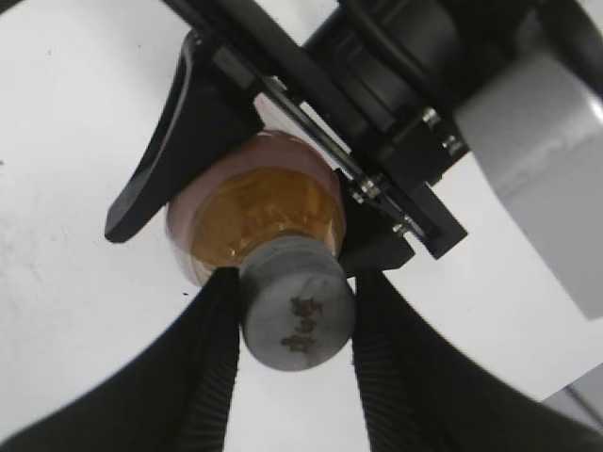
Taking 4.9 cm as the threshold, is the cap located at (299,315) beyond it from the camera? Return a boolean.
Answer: True
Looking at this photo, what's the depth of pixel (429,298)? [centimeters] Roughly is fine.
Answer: Pixel (429,298) sits about 40 cm away.
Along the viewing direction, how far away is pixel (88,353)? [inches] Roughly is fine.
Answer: It's 13 in away.
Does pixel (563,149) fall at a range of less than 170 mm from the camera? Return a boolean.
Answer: True
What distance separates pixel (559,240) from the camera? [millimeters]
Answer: Pixel (559,240) sits about 89 mm away.
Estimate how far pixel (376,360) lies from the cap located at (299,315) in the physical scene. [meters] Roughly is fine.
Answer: Best guess: 0.02 m.
